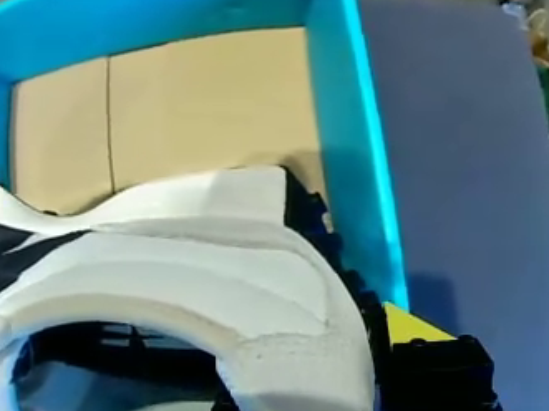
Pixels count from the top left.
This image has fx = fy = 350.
whats closer to the camera the point at (111,9) or the point at (110,184)
point at (111,9)
The point at (362,153) vs the point at (463,111), which is nearer the lens?
point at (362,153)
i need the depth for the point at (244,80)
Answer in inches. Just the number.
12.8
The point at (533,262) — depth? Answer in inches. Just the number.
13.8
